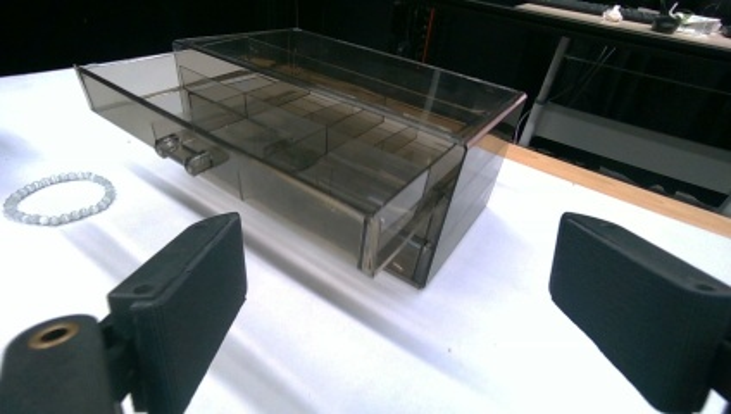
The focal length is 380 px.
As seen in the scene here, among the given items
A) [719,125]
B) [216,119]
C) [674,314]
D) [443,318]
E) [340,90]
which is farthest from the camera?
[719,125]

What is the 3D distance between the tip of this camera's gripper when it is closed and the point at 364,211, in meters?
0.033

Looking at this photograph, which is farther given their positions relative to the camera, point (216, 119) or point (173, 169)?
point (173, 169)

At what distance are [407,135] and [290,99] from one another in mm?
85

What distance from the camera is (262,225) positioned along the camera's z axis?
0.924 feet

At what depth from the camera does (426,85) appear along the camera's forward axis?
314 millimetres

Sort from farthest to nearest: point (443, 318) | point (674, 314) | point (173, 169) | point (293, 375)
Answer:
point (173, 169)
point (443, 318)
point (293, 375)
point (674, 314)

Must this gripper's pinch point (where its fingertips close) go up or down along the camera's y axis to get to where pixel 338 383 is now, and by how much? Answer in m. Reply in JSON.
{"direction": "down", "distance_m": 0.082}

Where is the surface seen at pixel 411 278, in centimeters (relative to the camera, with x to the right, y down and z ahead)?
(3.0, 4.7, 24.6)

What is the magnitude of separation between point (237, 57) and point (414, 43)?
5.792ft

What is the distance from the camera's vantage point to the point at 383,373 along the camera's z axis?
19.5 cm

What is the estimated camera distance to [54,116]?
38.1 cm

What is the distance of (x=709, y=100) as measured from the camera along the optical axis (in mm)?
1477

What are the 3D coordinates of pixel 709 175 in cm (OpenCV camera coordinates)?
(134.2, -12.4, 145.0)

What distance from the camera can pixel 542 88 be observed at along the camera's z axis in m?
1.543

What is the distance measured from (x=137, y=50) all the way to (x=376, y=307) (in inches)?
54.37

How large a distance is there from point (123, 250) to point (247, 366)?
0.124 m

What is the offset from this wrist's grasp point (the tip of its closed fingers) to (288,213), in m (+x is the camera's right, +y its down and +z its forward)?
(-0.043, -0.004, 0.055)

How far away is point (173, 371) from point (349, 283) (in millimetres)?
185

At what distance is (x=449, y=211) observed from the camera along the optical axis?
0.213 m

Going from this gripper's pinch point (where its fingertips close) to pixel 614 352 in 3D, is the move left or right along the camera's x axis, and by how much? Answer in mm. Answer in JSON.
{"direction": "right", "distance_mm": 42}

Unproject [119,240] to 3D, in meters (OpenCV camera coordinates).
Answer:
(-0.165, 0.023, 0.250)

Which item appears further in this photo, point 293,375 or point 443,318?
point 443,318

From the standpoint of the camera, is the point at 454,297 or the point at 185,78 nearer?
the point at 454,297

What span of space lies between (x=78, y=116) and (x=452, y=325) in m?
0.420

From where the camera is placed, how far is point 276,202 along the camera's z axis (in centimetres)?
16.9

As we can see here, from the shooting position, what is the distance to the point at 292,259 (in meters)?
0.255
